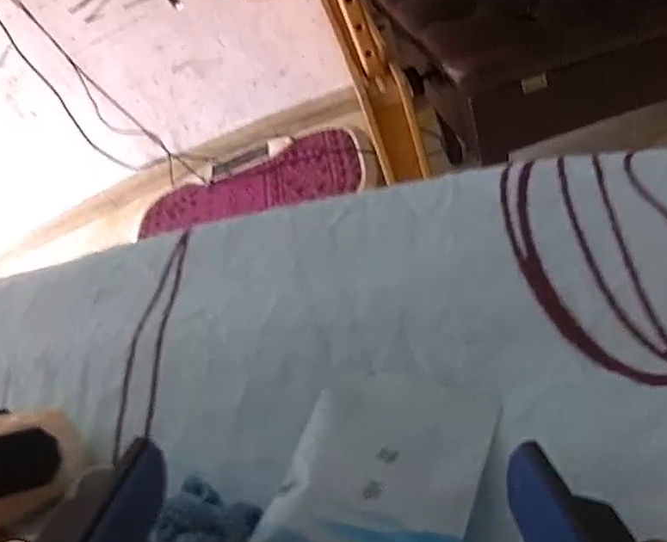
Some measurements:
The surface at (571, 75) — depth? Maybe 30.0 inches.
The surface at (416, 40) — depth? Maybe 32.9 inches.
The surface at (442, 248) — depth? Maybe 6.9 inches.
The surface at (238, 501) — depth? Maybe 5.7 inches.
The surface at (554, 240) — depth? Maybe 6.4 inches.
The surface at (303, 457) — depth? Maybe 5.4 inches.
